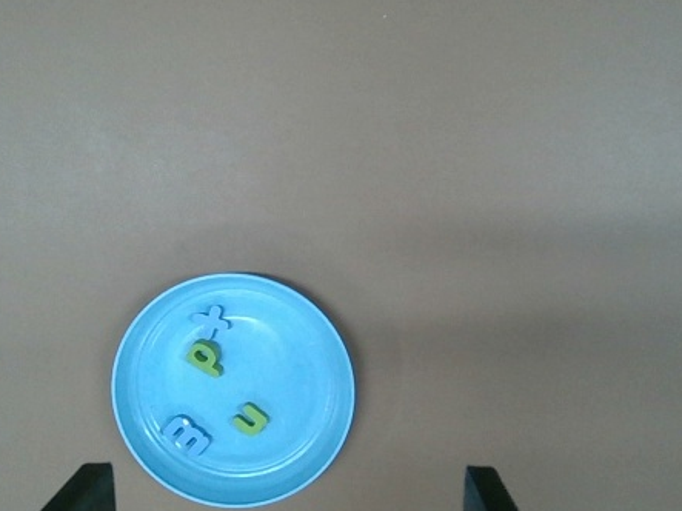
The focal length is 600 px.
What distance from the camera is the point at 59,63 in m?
0.479

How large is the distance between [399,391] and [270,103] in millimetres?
264

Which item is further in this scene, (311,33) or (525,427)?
(525,427)

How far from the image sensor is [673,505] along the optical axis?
20.67 inches

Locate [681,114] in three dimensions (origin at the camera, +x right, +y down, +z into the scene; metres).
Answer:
(0.278, -0.115, 0.495)

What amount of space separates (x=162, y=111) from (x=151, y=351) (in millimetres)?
198

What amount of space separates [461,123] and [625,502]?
36.2cm

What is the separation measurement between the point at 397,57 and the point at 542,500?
1.313 ft

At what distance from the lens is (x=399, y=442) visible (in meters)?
0.514

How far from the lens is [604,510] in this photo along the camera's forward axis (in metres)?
0.524

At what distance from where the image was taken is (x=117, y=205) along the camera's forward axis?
491mm

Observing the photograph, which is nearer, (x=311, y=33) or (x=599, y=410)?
(x=311, y=33)

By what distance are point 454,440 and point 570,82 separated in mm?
315

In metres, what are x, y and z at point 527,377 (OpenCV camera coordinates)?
(0.159, 0.105, 0.512)

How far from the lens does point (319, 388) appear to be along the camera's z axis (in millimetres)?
502

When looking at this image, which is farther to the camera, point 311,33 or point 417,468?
point 417,468

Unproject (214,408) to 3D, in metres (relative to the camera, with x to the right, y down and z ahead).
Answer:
(-0.108, 0.131, 0.502)

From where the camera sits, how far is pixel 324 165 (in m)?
0.492

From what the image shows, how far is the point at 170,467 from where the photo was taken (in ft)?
1.626

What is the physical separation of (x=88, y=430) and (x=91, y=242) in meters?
0.164

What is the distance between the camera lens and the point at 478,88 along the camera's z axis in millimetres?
489
